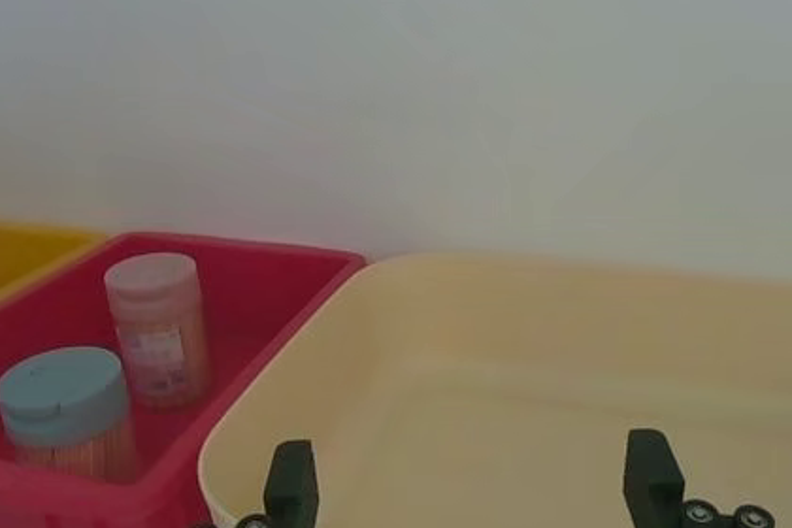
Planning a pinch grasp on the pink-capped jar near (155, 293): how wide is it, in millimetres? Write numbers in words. Forty-five millimetres.
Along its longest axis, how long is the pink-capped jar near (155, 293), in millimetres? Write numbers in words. Eighty-eight millimetres.
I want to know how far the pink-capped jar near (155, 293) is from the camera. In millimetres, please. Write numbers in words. Three hundred ninety-eight millimetres.
